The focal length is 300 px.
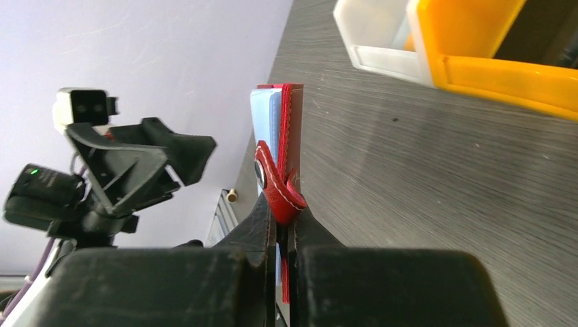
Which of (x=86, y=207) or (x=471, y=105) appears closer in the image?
(x=471, y=105)

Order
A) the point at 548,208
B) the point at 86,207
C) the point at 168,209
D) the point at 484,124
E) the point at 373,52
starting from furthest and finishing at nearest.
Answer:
the point at 168,209
the point at 86,207
the point at 373,52
the point at 484,124
the point at 548,208

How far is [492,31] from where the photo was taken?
0.702 feet

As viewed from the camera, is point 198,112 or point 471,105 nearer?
point 471,105

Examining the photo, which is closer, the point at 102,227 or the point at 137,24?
the point at 102,227

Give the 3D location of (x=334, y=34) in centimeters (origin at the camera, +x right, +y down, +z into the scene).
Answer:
(6.6, -19.8, 44.7)

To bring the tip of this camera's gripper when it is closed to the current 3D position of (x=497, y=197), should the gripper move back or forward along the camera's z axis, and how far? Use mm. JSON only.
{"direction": "forward", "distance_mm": 54}

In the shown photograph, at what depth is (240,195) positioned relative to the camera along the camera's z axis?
67.3 centimetres

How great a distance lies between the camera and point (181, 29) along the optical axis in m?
0.632

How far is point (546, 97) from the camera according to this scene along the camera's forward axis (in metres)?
0.158

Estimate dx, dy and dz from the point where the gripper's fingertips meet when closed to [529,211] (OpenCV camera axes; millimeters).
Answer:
(155, 13, 36)

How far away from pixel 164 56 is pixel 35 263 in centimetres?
57.0

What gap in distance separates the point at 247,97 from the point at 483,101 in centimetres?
58.2

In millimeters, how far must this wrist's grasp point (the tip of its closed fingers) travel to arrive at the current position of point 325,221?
234

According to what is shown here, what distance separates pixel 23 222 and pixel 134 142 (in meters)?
0.148

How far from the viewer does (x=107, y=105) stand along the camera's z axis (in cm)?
34.2

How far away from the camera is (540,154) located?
186 mm

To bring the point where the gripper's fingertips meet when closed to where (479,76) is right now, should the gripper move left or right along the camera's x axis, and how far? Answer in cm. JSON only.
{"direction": "right", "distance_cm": 12.6}

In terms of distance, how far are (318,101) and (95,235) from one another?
34.8 cm

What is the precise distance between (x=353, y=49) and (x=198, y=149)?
0.642 feet

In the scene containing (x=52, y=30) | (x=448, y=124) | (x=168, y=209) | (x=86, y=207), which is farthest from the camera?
(x=168, y=209)

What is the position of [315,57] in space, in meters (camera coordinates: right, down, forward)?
(0.041, -0.177, 0.487)

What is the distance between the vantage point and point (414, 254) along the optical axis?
34 mm

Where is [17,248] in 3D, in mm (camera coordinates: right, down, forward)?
(-617, 191, 659)

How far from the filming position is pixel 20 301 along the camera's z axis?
407 millimetres

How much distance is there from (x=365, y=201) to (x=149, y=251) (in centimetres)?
30.1

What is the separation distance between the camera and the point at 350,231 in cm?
32.8
